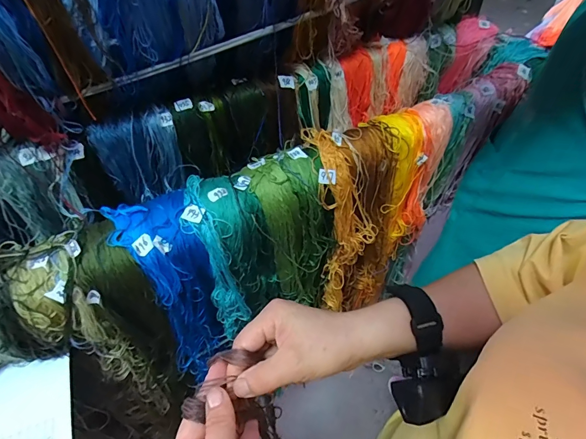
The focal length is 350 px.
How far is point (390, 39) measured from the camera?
67.5 cm

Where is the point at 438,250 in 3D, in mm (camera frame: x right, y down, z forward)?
(290, 63, 702)

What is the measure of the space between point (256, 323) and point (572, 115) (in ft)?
1.480

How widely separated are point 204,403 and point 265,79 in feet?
1.570

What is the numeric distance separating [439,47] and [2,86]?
2.403 feet

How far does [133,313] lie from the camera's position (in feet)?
1.402

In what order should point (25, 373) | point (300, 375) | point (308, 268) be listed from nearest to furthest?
point (300, 375), point (25, 373), point (308, 268)

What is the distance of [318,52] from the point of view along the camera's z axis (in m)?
0.604

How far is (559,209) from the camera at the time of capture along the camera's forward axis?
1.521 ft

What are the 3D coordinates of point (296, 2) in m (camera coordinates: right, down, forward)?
(0.005, -0.309, 0.498)

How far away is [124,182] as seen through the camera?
20.56 inches

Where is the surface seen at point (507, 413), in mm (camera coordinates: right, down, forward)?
(126, 114, 205)

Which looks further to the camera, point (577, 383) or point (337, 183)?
point (337, 183)

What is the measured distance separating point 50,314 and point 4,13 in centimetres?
31.1

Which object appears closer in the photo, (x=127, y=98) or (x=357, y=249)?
(x=127, y=98)

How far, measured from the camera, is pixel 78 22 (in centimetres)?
39.2

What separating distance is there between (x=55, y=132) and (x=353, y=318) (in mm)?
416

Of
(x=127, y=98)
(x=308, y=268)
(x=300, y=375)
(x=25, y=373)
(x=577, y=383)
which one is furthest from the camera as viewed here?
(x=308, y=268)

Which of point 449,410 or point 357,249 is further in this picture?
point 357,249

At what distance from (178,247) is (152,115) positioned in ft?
0.718

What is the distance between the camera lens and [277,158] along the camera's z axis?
482 mm

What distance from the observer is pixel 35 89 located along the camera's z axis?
412 mm

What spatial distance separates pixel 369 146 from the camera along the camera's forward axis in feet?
1.661
